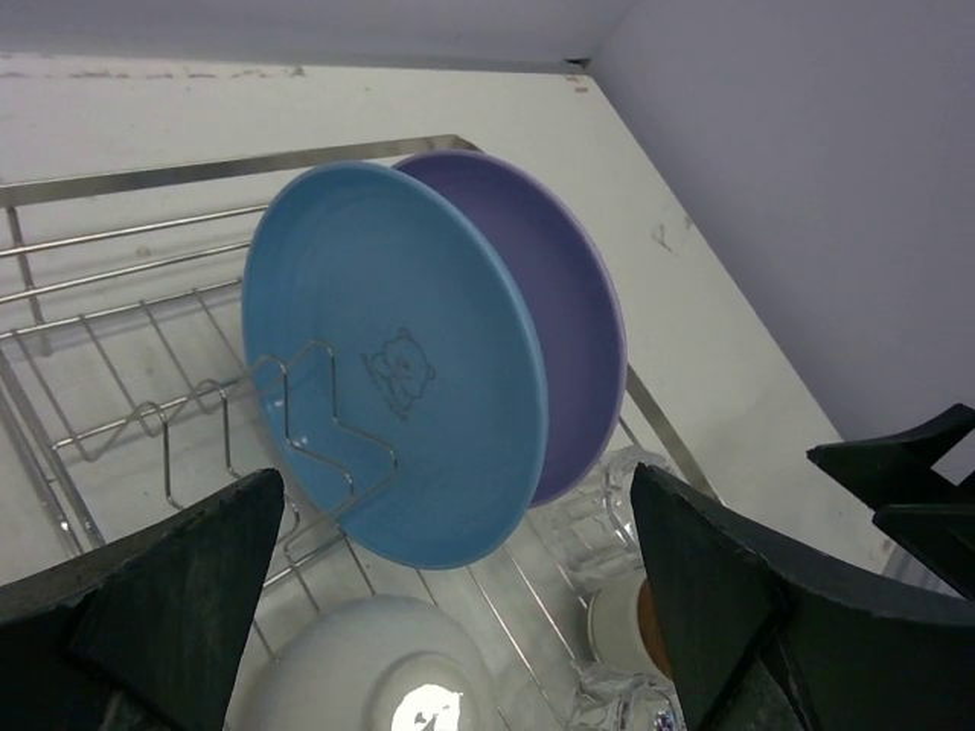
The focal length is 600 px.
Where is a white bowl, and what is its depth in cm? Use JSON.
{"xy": [387, 663], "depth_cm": 25.4}
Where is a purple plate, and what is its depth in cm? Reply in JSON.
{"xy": [556, 267], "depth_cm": 28.1}
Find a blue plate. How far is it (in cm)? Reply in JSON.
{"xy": [367, 265], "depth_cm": 29.1}
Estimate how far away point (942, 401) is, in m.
0.688
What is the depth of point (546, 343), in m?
0.293
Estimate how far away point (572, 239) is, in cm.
27.1
